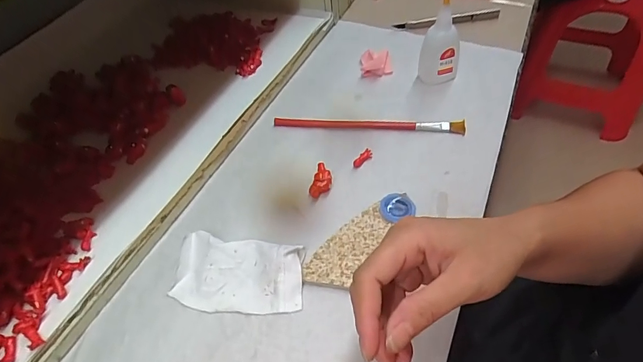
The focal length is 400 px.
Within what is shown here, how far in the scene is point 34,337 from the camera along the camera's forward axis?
28.5 centimetres

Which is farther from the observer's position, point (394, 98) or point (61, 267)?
point (394, 98)

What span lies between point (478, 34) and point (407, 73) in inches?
5.32

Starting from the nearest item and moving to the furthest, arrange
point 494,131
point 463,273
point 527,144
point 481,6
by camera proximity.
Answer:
point 463,273 < point 494,131 < point 481,6 < point 527,144

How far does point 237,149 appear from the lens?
41.0cm

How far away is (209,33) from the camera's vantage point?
1.632ft

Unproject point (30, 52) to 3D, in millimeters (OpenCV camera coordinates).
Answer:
(-456, -200, 627)

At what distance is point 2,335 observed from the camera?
0.943 ft

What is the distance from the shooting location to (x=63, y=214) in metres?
0.355

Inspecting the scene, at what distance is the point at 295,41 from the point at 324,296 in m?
0.350

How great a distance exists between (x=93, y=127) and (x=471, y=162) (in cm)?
38.2

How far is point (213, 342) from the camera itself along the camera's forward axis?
29.4cm

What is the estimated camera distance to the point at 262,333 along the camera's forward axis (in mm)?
294

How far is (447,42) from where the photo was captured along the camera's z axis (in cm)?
41.8

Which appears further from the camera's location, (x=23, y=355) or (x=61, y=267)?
(x=61, y=267)

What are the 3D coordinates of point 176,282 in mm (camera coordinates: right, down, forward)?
(-117, 82, 324)

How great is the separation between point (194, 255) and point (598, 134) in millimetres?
1418

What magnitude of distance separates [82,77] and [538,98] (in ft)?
3.906

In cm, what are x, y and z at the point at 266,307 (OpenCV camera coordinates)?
(-4.2, 9.7, 30.6)

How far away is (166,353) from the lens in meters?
0.291

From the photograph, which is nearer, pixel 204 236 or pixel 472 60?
pixel 204 236

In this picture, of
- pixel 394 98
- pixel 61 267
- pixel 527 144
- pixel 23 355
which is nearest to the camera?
pixel 23 355

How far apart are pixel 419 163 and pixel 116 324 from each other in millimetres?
288
